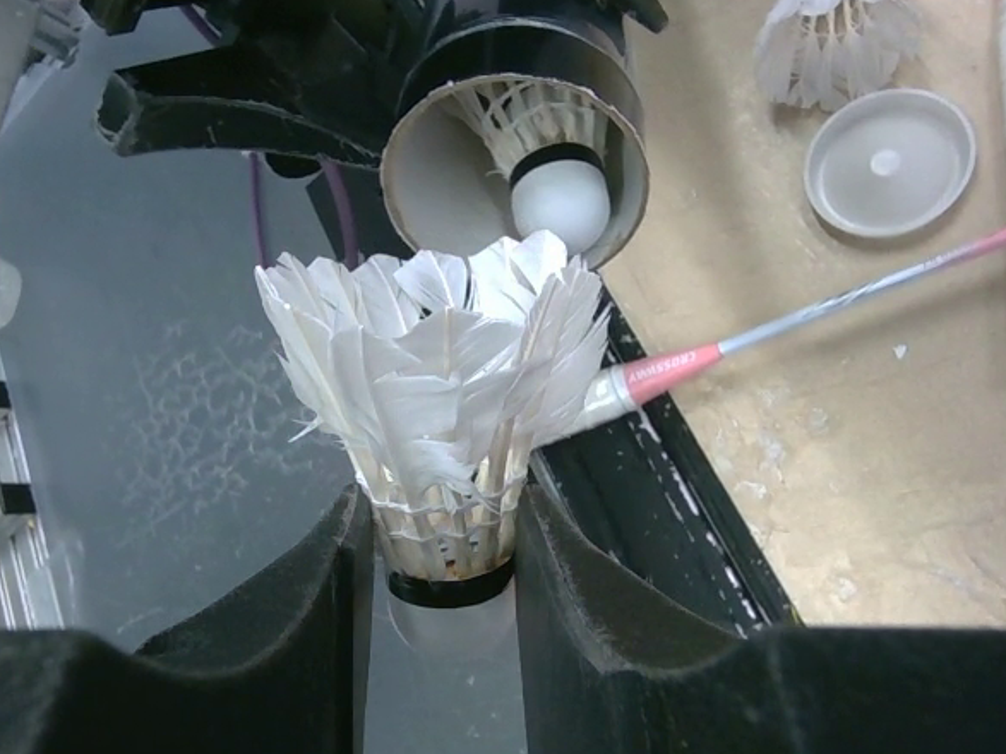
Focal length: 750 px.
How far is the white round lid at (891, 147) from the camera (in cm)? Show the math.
Actual size ≈ 6.7 cm
Endpoints: (891, 89), (891, 237)
Apparent size = 237 − 89 = 148 px
Distance = focal length × actual size ÷ apparent size = 750 × 6.7 ÷ 148 = 34.0 cm
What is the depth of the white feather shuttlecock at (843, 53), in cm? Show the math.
Actual size ≈ 6.9 cm
Endpoints: (754, 53), (916, 53)
Apparent size = 916 − 754 = 162 px
Distance = focal length × actual size ÷ apparent size = 750 × 6.9 ÷ 162 = 31.9 cm
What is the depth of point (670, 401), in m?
0.378
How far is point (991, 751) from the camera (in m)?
0.031
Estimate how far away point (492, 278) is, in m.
0.131
